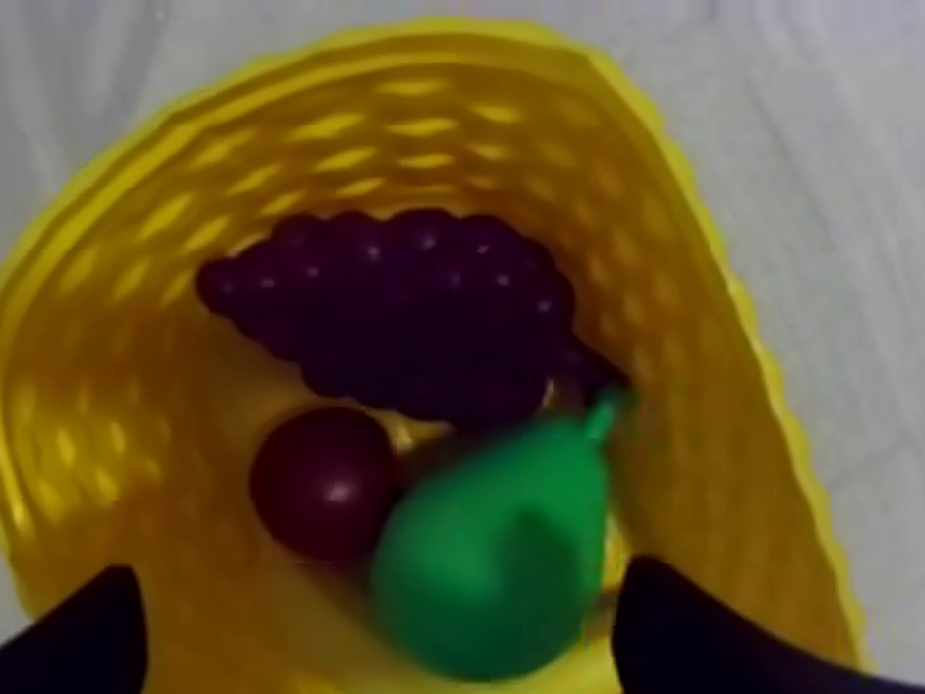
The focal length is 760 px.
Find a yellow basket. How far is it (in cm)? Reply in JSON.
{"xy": [100, 352], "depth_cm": 21.5}
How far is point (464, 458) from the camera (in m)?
0.23
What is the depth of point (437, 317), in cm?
22.1
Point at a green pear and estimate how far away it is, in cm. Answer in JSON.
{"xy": [491, 560], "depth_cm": 20.8}
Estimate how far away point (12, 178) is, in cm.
30.1
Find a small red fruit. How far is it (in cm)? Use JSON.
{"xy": [321, 483], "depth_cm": 22.7}
